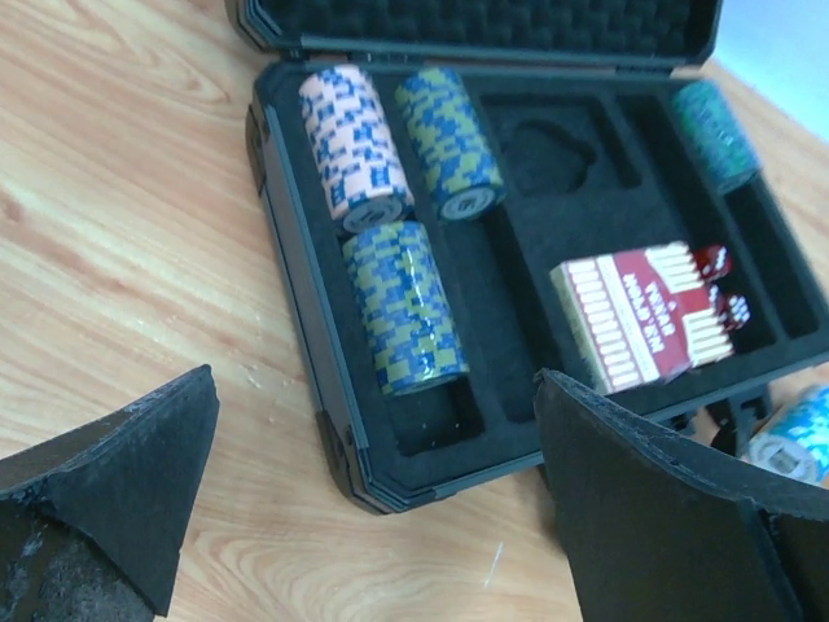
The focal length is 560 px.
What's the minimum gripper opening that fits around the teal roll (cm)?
3.2
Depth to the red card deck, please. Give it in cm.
27.4
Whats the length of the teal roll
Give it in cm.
7.5
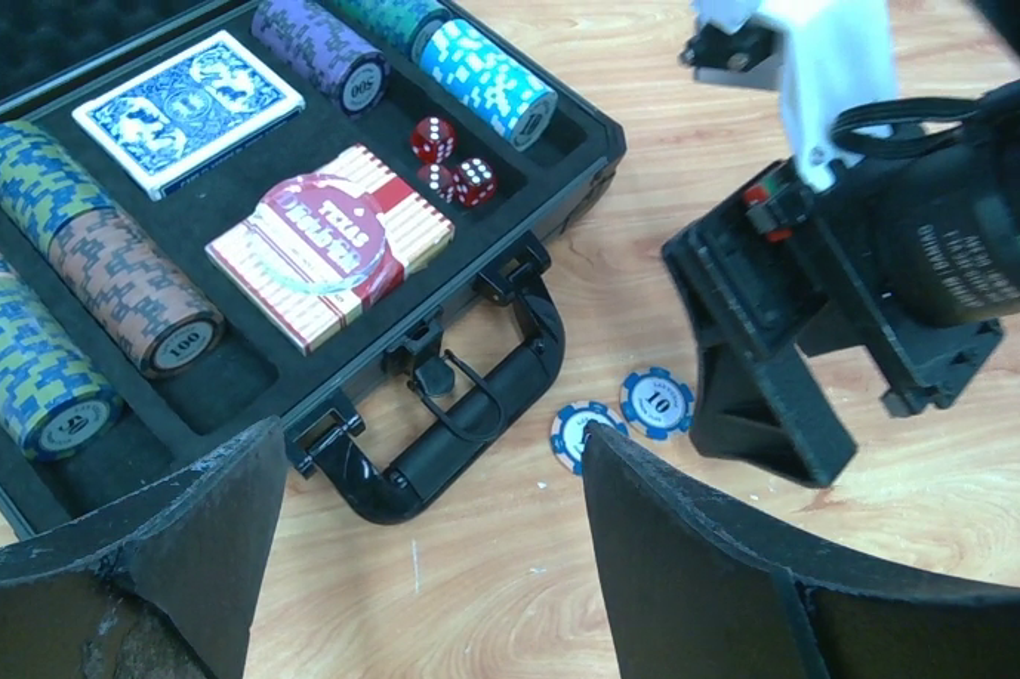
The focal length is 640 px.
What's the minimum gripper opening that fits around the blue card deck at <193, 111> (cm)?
8.9
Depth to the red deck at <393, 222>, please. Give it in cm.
28.7
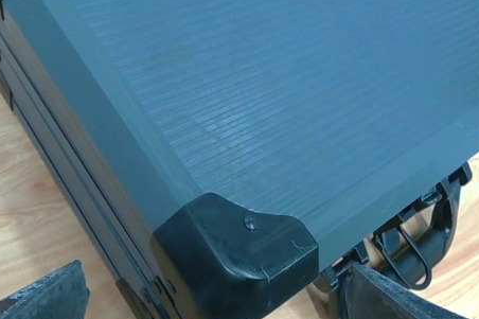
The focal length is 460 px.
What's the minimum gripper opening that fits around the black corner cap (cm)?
5.4
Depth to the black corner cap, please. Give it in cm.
16.2
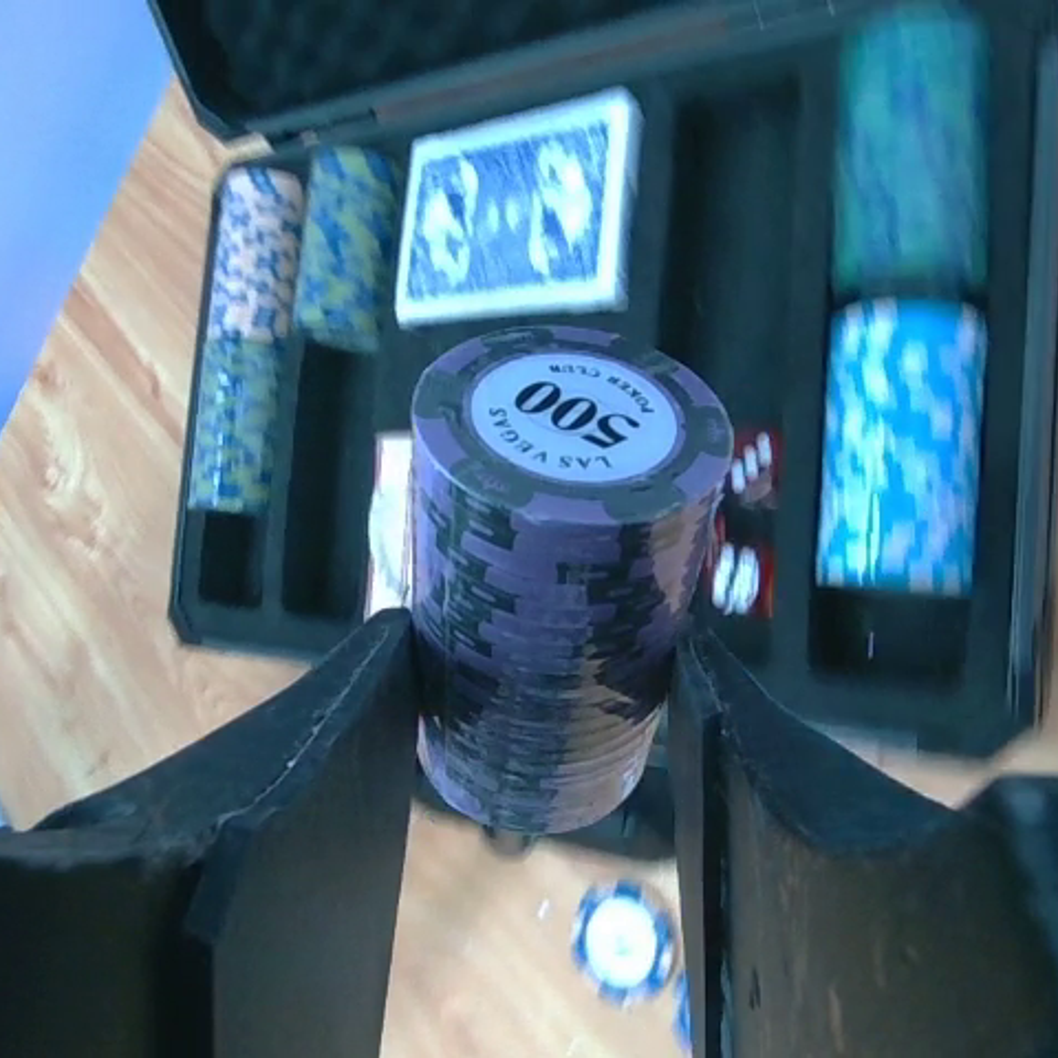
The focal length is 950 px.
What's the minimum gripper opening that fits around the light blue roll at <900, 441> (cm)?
3.7
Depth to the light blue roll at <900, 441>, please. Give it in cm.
23.3
